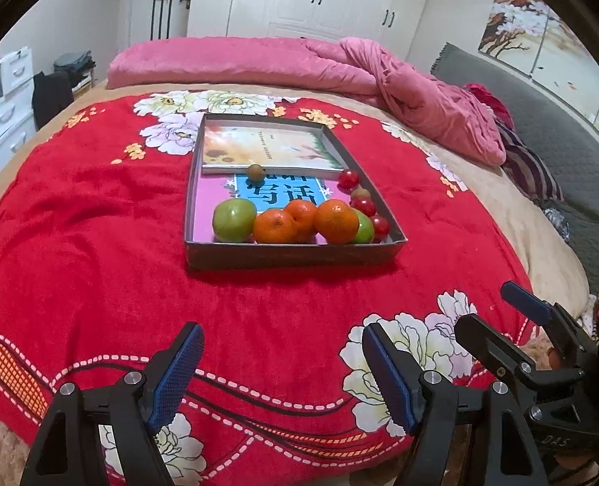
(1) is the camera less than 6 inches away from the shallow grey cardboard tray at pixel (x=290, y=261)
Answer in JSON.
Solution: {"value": false}
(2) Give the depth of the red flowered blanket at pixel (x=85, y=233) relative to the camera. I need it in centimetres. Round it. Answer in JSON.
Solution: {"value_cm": 20}
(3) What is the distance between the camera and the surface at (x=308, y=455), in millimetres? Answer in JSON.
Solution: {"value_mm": 145}
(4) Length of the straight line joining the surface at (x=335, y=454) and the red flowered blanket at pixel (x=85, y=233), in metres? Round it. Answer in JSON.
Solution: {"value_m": 0.33}
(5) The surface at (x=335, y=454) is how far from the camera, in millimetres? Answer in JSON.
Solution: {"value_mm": 149}
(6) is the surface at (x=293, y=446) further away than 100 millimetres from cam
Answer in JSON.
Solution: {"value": true}
